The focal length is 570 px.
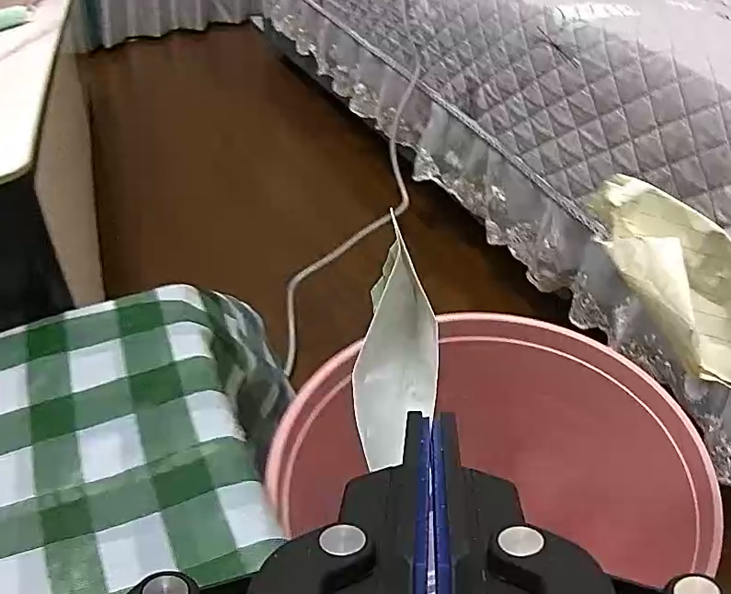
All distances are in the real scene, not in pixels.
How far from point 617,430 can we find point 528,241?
41.0 centimetres

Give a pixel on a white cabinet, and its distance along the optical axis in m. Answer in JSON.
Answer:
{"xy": [1, 120], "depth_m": 0.307}

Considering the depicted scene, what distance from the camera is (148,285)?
0.836 meters

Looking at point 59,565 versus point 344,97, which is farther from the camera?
point 344,97

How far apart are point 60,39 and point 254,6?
5.602ft

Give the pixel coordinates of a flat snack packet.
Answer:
(401, 369)

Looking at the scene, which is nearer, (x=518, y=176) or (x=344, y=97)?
(x=518, y=176)

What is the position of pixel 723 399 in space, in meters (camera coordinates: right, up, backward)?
(0.356, -0.106, -0.480)

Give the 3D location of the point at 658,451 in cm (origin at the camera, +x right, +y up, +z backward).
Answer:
(18.2, -9.9, -31.3)

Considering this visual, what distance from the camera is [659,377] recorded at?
0.580m

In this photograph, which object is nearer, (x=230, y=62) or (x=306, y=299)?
(x=306, y=299)

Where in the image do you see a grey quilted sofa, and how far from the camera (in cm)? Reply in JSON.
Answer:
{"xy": [617, 56], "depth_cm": 49.8}

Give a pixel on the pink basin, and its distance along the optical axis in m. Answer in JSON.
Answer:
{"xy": [626, 373], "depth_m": 0.333}

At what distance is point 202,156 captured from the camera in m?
1.155

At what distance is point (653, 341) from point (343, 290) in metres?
0.439

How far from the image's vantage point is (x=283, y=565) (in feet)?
0.233

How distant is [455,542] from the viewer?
0.255 feet

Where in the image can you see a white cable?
(341, 249)

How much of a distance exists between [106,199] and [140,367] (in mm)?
873

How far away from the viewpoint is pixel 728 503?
525 mm

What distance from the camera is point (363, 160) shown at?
1.133 meters

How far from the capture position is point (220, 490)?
23.3 centimetres
